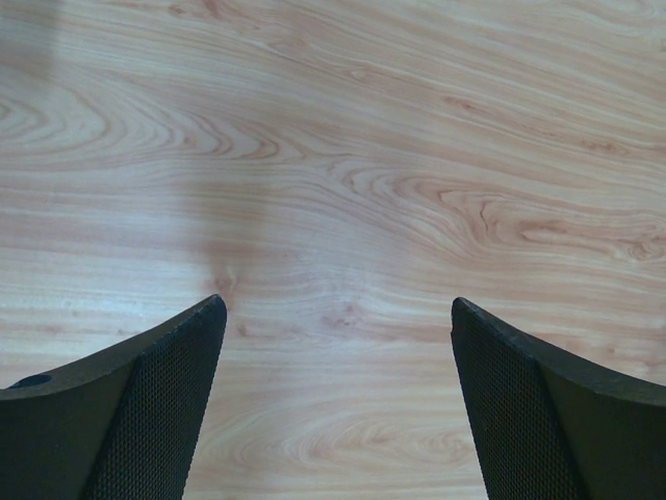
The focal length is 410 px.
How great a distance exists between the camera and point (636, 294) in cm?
38.5

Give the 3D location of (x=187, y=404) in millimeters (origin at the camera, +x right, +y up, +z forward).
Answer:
(-43, -43, 114)

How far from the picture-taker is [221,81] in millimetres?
249

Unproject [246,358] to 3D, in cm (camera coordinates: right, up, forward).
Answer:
(-6.6, -7.4, 28.5)

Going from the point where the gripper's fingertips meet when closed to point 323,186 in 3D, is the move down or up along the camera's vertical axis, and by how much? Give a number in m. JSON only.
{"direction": "up", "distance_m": 0.066}

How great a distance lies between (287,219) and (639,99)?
1.052 ft

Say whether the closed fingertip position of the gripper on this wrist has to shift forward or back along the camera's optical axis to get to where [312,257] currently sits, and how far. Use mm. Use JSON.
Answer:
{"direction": "forward", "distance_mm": 137}

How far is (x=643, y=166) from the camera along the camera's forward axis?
0.360m

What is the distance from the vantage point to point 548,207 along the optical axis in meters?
0.338

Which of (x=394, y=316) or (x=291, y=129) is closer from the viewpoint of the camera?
(x=291, y=129)

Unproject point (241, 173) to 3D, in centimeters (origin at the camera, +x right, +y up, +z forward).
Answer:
(-6.4, 5.1, 26.3)

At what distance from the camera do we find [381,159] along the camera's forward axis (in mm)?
288

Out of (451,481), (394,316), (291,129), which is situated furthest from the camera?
(451,481)

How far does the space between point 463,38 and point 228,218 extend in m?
0.210

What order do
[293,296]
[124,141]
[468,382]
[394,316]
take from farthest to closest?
[394,316]
[293,296]
[124,141]
[468,382]

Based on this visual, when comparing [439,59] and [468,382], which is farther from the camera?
[439,59]

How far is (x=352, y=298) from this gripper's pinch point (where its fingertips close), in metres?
0.152

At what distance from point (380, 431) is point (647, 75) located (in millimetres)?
376

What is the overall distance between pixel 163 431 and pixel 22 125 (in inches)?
8.52

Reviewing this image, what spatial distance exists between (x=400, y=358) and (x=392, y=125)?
0.177m

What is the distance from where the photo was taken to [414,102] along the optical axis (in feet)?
0.944

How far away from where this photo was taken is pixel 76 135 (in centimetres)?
23.2

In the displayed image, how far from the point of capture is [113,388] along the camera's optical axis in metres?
0.076

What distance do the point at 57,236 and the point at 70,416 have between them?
8.53 inches

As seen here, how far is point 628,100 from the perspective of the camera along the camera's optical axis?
34.2cm

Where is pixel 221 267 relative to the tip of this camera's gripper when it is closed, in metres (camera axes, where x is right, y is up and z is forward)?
(-0.078, 0.011, 0.120)

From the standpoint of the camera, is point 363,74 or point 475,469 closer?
point 363,74
